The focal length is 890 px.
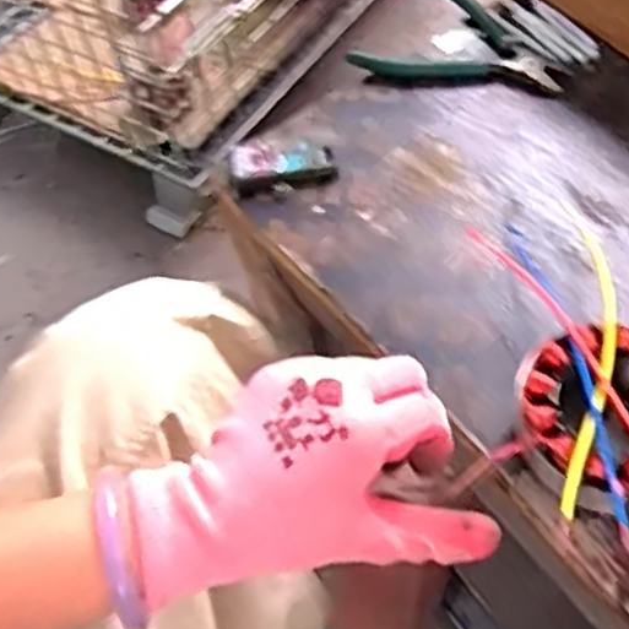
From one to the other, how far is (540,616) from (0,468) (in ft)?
2.040

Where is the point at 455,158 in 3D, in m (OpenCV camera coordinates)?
(0.091, -0.100, 0.557)

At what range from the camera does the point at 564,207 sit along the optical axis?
0.528m

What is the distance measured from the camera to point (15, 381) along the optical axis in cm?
48.0

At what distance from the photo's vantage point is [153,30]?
41.96 inches

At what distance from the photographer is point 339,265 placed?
1.748 ft

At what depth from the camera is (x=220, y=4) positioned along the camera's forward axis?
109.3 centimetres

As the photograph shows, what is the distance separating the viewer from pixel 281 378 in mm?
410

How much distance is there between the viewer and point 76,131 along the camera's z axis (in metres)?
1.249

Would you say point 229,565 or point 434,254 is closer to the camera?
point 229,565

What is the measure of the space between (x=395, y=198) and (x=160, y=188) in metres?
0.753

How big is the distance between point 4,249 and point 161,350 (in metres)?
0.900

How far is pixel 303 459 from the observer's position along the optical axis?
0.382 meters

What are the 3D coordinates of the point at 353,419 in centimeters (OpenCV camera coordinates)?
(1.7, 4.3, 38.4)

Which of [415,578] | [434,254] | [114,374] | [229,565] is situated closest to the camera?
[229,565]

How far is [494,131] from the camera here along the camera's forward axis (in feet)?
1.857

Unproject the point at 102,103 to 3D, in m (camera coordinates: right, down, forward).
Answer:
(-0.301, -0.304, 1.271)

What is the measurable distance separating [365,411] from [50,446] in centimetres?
16.3

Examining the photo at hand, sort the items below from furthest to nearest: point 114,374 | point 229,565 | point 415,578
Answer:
point 415,578 > point 114,374 > point 229,565

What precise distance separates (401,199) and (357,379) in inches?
7.16

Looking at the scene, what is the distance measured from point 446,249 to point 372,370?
5.74 inches

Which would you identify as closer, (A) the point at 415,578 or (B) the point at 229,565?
(B) the point at 229,565
